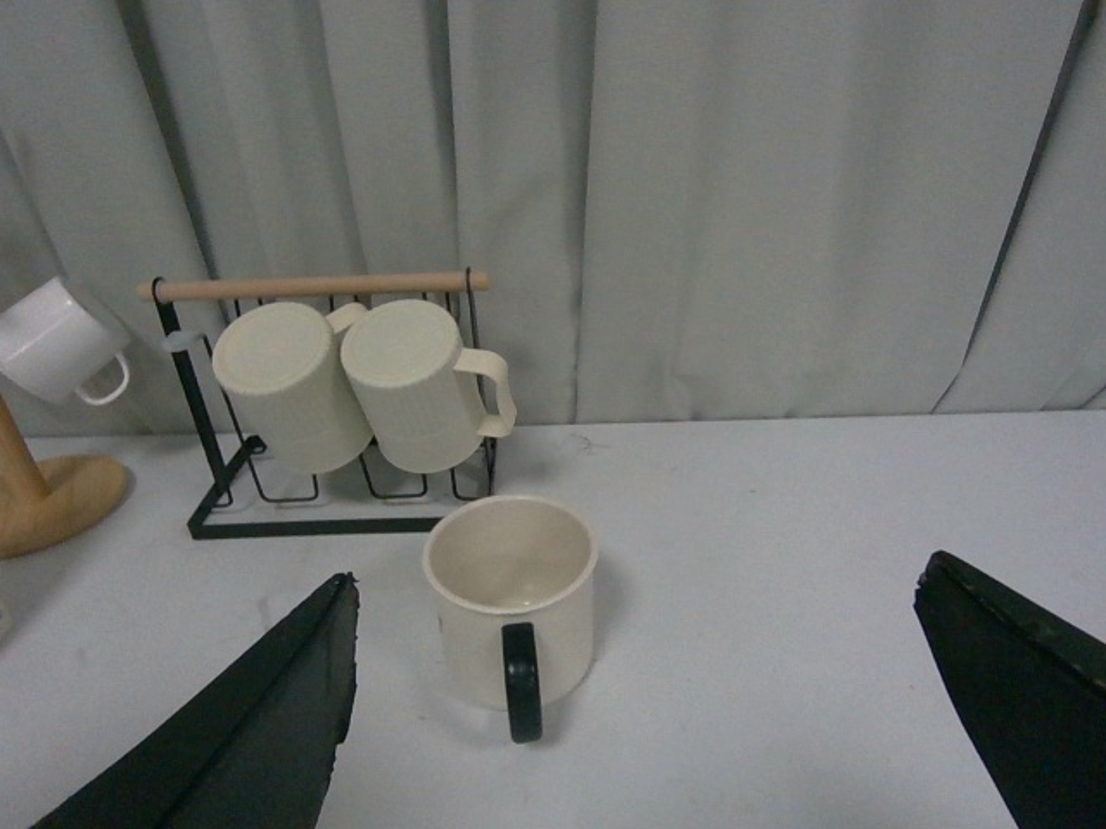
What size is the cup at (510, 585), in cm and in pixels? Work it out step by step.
True span ≈ 13.1 cm
Opposite edges: (510, 496), (510, 731)
Span in the image = 731 - 496 = 235 px
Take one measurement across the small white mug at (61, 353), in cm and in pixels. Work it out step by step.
True span ≈ 6.8 cm
Opposite edges: (30, 391), (93, 316)
Span in the image = sqrt((93 - 30)^2 + (391 - 316)^2) = 98 px
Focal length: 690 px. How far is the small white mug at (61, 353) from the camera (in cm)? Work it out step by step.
Depth = focal length * true span / span in the image = 690 * 6.8 / 98 = 47.9 cm
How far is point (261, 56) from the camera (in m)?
0.442
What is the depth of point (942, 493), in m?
0.551
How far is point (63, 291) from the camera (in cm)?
49.1
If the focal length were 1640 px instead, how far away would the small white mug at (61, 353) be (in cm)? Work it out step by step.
Depth = focal length * true span / span in the image = 1640 * 6.8 / 98 = 113.8 cm
